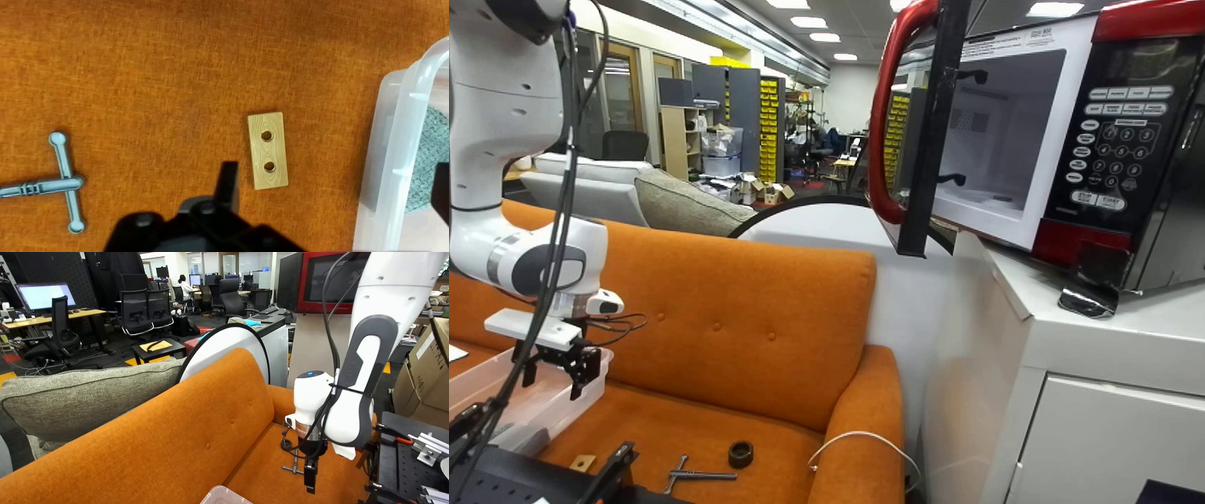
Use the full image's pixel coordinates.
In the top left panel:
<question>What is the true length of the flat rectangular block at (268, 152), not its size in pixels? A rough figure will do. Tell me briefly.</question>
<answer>Best guess, 91 millimetres.</answer>
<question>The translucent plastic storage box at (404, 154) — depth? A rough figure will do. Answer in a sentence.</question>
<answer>That's 299 millimetres.</answer>
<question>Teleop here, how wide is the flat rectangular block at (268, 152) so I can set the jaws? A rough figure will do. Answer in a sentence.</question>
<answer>That'd be about 41 millimetres.</answer>
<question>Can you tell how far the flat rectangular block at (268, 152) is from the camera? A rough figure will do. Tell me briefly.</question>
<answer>Roughly 416 millimetres.</answer>
